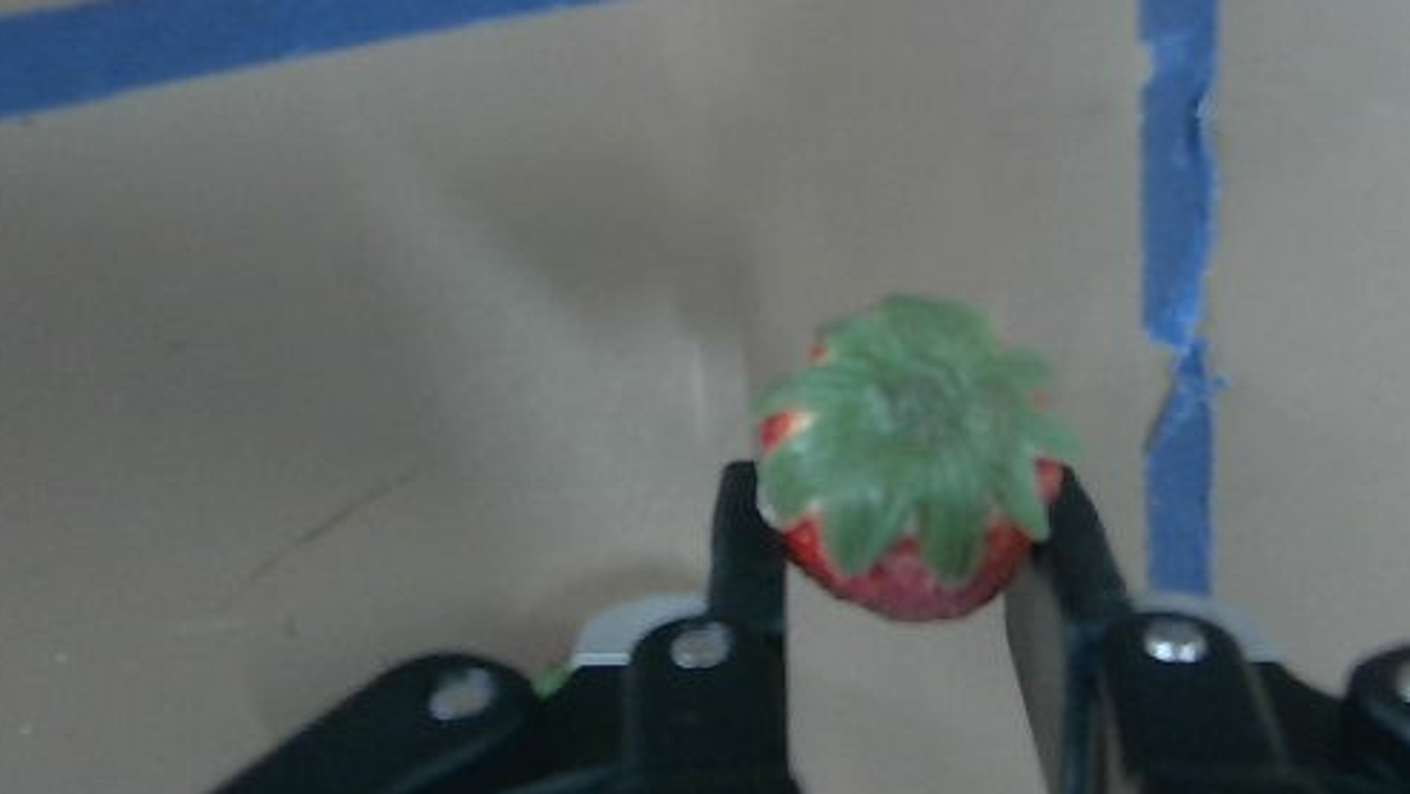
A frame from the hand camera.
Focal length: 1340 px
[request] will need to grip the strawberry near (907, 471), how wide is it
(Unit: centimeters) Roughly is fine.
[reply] 3 cm
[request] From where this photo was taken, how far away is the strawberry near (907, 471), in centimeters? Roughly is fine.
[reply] 13 cm
